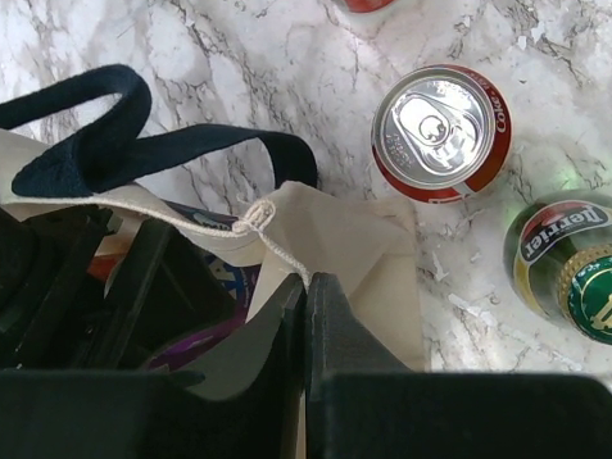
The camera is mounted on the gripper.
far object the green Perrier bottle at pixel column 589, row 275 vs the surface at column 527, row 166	the surface at column 527, row 166
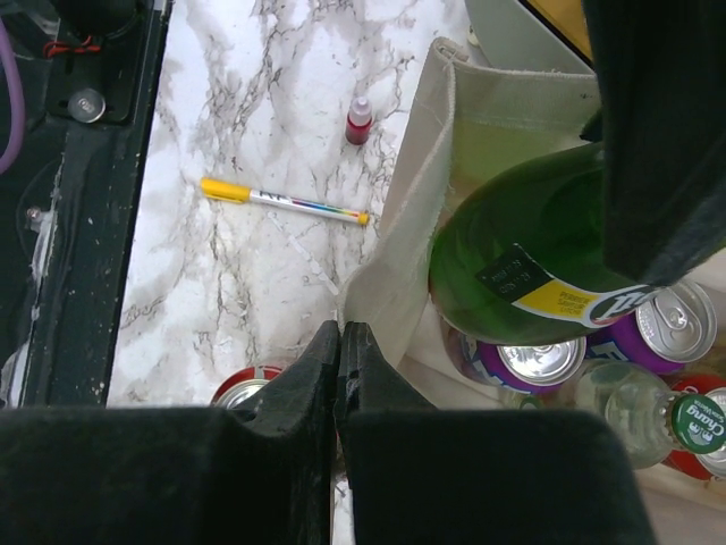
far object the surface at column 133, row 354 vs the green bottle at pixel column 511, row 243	the surface at column 133, row 354
